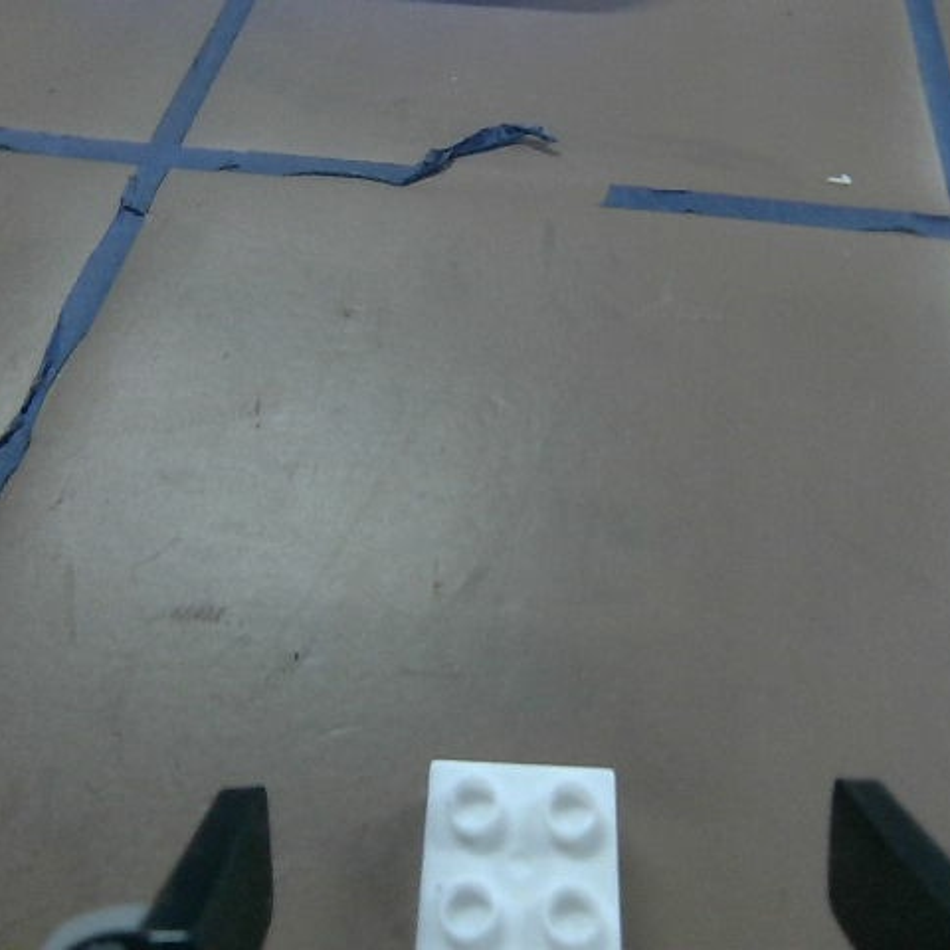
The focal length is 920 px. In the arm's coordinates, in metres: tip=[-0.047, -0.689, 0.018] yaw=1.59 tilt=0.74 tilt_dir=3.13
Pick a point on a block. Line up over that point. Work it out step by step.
Block: at (519, 883)
Going straight down, the gripper lands at: (544, 806)
Gap right in the picture ≈ -0.005 m
Gap up in the picture ≈ -0.015 m
Picture right, in the arm's axes = (cos(yaw), sin(yaw)) = (cos(1.59), sin(1.59)) = (-0.019, 1.000)
Picture up, in the arm's axes = (-sin(yaw), cos(yaw)) = (-1.000, -0.019)
Move = gap right · picture right + gap up · picture up = -0.005 · (-0.019, 1.000) + (-0.015) · (-1.000, -0.019) = (0.015, -0.005) m
Target = tip + move = (-0.047, -0.689) + (0.015, -0.005) = (-0.032, -0.694) m
Distance to move = √(0.015² + (-0.005)²) = 0.016 m
Lined up to begin with (within 0.02 m)? 0.016 < 0.02, so yes
